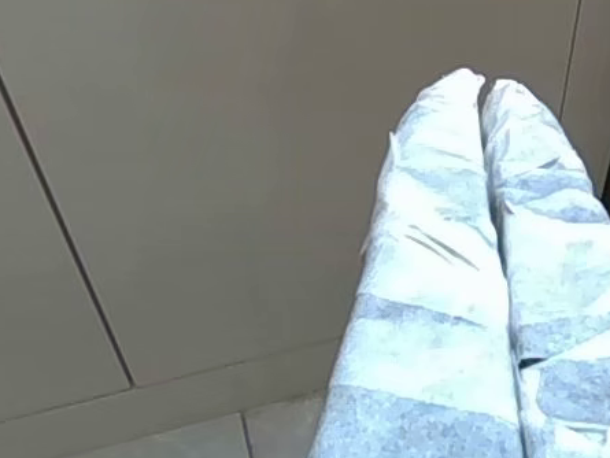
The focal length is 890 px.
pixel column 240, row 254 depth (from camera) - 81.5 cm.
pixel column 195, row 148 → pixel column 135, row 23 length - 13.0 cm.
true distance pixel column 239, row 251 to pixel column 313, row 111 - 17.2 cm.
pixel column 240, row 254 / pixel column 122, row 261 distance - 10.1 cm.
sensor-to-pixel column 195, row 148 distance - 70.4 cm.
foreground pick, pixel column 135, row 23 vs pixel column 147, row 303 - Pixel column 135, row 23.
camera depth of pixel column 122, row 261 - 78.4 cm.
